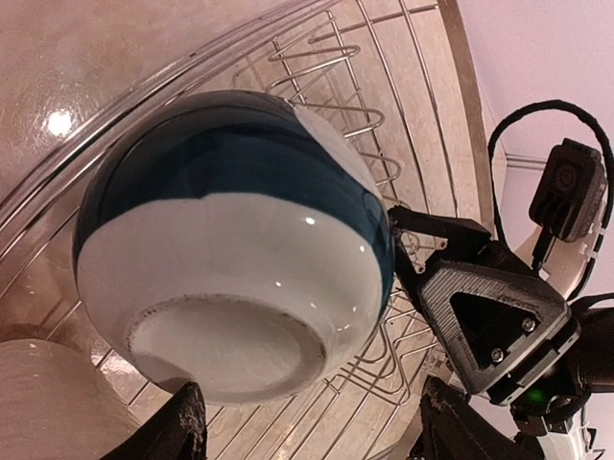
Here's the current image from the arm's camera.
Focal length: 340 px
I'm trying to tell which is farther from the camera, the surface at (394, 76) or the surface at (247, 438). That would be the surface at (394, 76).
I'm trying to tell which is farther from the camera, the surface at (530, 40) or the surface at (359, 103). That would be the surface at (530, 40).
I'm trying to tell which is farther from the camera, the surface at (153, 90) or the surface at (176, 306). That would be the surface at (153, 90).
How far off is the surface at (292, 311) from whoever took this picture? Roughly is fine. The camera is 8 cm from the surface at (292, 311).
Measure the surface at (530, 40) to the surface at (359, 103), straight line. Roughly is fine. About 41 cm, straight-line.
How much is the distance from the surface at (247, 438) to the surface at (394, 76)? Roughly is fine. That's roughly 38 cm.
what is distance between the surface at (176, 306) and the surface at (153, 90)
Roughly is fine. My estimate is 14 cm.
